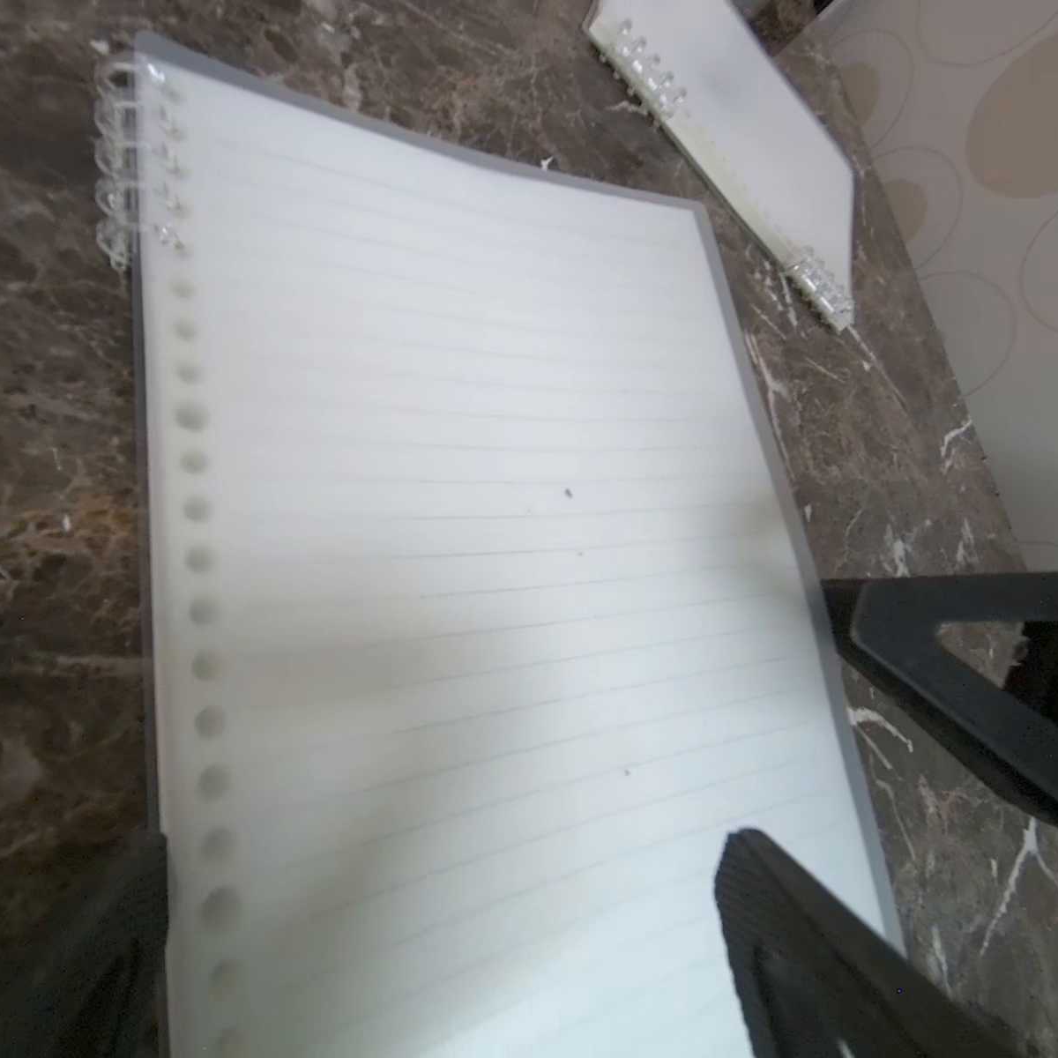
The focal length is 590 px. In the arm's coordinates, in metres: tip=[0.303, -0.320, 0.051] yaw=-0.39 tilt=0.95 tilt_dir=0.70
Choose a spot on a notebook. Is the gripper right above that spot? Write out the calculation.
Notebook: at (497, 670)
Where the gripper would land: (348, 838)
Error right in the image ≈ 0.036 m
Error up in the image ≈ 0.034 m
Image right, in the arm's axes = (cos(yaw), sin(yaw)) = (cos(-0.39), sin(-0.39)) = (0.925, -0.380)
Image up, in the arm's axes = (-sin(yaw), cos(yaw)) = (0.380, 0.925)
Move = error right × image right + error up × image up = 0.036 × (0.925, -0.380) + 0.034 × (0.380, 0.925) = (0.046, 0.018) m
Target = tip + move = (0.303, -0.320) + (0.046, 0.018) = (0.349, -0.302) m
Length of the move = √(0.046² + 0.018²) = 0.049 m
Lined up (within 0.02 m)? 0.049 ≥ 0.02, so no
